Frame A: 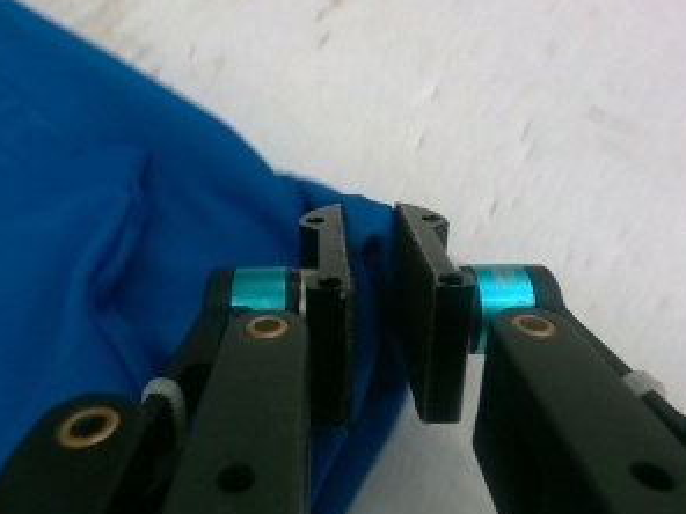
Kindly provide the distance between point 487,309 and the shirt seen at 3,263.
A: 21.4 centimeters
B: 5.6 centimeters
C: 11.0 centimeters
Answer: C: 11.0 centimeters
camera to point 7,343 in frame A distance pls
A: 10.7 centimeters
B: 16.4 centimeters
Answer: A: 10.7 centimeters
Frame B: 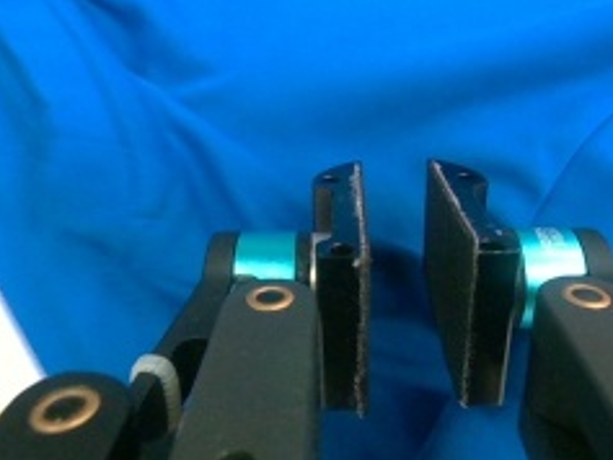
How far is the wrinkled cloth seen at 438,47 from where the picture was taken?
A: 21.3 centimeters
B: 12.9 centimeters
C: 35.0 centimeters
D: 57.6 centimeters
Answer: B: 12.9 centimeters
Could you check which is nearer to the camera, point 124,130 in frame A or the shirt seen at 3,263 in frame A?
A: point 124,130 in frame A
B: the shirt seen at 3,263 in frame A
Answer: B: the shirt seen at 3,263 in frame A
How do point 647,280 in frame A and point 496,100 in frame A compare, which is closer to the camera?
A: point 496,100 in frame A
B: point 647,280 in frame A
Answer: B: point 647,280 in frame A
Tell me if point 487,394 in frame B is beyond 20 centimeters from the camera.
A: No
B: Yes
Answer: A: No
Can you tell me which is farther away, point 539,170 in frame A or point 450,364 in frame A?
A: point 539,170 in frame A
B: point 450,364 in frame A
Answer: A: point 539,170 in frame A
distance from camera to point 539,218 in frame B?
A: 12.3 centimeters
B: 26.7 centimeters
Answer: A: 12.3 centimeters
